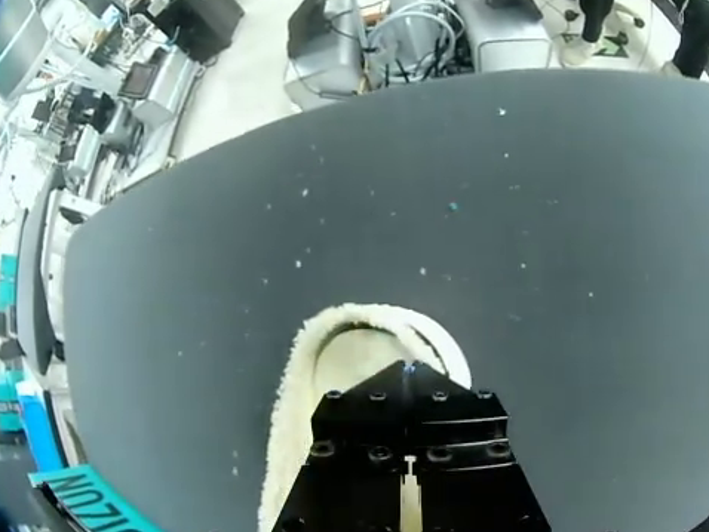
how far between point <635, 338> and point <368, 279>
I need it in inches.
5.6 in
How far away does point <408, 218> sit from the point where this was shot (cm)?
15.8 cm
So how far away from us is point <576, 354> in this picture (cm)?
11.7 cm
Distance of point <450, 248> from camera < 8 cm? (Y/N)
N
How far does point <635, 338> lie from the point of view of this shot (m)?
0.105 m
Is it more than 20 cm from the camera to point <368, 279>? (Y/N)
N
